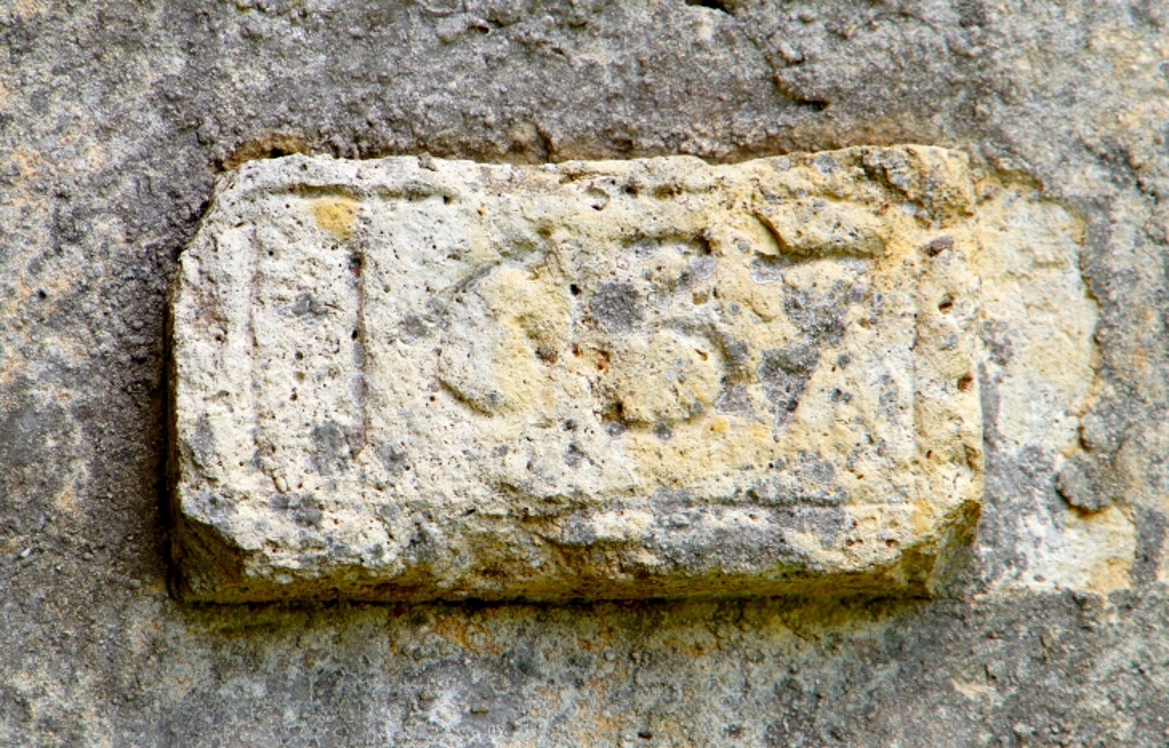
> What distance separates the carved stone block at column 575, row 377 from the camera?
0.678 m
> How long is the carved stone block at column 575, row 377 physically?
0.310 m
